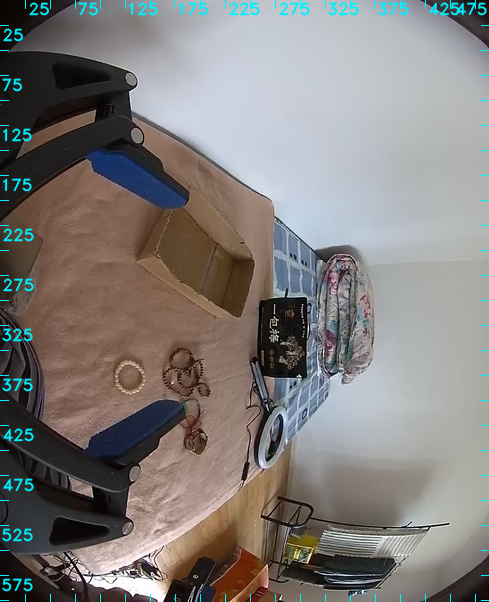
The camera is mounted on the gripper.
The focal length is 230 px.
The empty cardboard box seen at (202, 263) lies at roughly 495 mm from the camera.
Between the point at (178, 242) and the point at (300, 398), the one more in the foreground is the point at (178, 242).
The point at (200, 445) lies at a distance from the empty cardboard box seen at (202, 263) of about 420 mm.
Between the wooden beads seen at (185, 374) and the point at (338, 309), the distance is 1044 mm.
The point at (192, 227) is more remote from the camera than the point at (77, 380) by 214 mm.
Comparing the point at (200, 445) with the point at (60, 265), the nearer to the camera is the point at (60, 265).
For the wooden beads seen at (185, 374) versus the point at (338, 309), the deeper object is the point at (338, 309).
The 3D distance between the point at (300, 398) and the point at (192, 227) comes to 971 mm.
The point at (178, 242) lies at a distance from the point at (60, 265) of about 238 mm.
